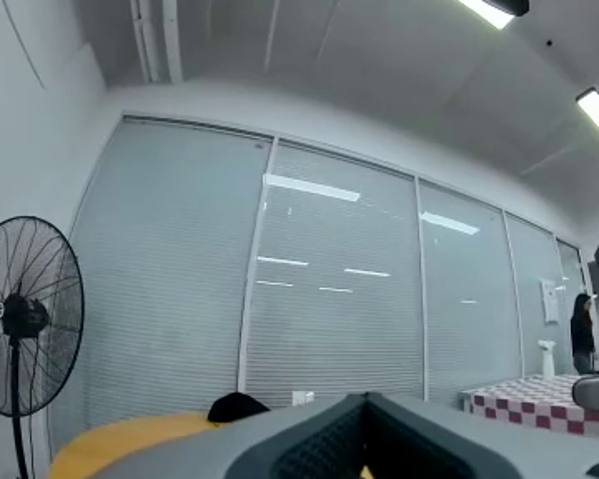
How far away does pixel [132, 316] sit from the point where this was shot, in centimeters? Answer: It's 117.8 centimeters away.
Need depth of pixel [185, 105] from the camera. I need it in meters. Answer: Maybe 1.690 meters.
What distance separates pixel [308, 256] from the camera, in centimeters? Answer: About 145.5 centimeters.
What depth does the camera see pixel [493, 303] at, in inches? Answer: Around 62.2 inches.
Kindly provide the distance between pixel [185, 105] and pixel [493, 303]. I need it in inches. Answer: Straight line: 108.8 inches.
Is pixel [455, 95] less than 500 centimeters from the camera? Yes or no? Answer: yes
